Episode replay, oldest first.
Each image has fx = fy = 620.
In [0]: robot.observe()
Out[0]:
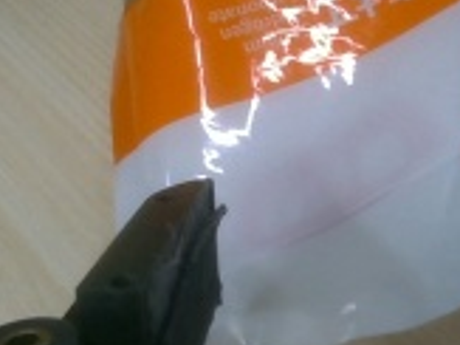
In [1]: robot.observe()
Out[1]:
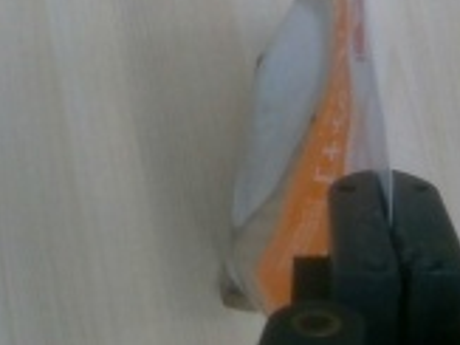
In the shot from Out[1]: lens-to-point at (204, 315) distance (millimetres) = 273
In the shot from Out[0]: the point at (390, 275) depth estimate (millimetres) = 104
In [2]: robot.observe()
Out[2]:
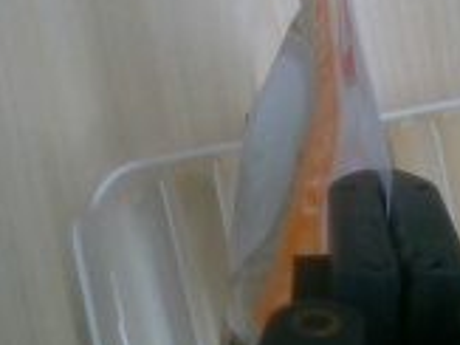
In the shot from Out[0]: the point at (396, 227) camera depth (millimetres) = 104
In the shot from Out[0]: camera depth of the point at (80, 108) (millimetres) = 171
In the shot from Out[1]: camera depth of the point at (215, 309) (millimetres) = 273
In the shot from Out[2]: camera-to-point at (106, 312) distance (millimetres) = 327
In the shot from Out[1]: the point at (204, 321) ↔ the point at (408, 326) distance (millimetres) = 203
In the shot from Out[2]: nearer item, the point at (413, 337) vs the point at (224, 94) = point at (413, 337)
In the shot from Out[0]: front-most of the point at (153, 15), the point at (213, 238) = point at (213, 238)
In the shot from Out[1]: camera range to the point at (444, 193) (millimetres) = 275
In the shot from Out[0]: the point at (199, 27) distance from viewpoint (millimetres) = 133
